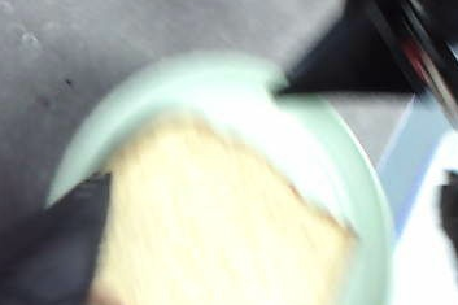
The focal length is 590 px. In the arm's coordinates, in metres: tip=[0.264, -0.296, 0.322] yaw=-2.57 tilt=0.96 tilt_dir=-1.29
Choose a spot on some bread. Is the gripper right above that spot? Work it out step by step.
Bread: at (221, 271)
Where the gripper would land: (174, 280)
Error right in the image ≈ 0.018 m
Error up in the image ≈ 0.004 m
Image right, in the arm's axes = (cos(yaw), sin(yaw)) = (cos(-2.57), sin(-2.57)) = (-0.841, -0.541)
Image up, in the arm's axes = (-sin(yaw), cos(yaw)) = (0.541, -0.841)
Move = error right × image right + error up × image up = 0.018 × (-0.841, -0.541) + 0.004 × (0.541, -0.841) = (-0.013, -0.013) m
Target = tip + move = (0.264, -0.296) + (-0.013, -0.013) = (0.251, -0.309) m
Distance to move = √((-0.013)² + (-0.013)²) = 0.018 m
Lined up (within 0.02 m)? 0.018 < 0.02, so yes
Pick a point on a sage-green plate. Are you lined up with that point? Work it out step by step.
Sage-green plate: at (299, 133)
Where the gripper would land: (174, 280)
Error right in the image ≈ 0.065 m
Error up in the image ≈ 0.083 m
Image right, in the arm's axes = (cos(yaw), sin(yaw)) = (cos(-2.57), sin(-2.57)) = (-0.841, -0.541)
Image up, in the arm's axes = (-sin(yaw), cos(yaw)) = (0.541, -0.841)
Move = error right × image right + error up × image up = 0.065 × (-0.841, -0.541) + 0.083 × (0.541, -0.841) = (-0.010, -0.105) m
Target = tip + move = (0.264, -0.296) + (-0.010, -0.105) = (0.254, -0.401) m
Distance to move = √((-0.010)² + (-0.105)²) = 0.105 m
Lined up (within 0.02 m)? 0.105 ≥ 0.02, so no
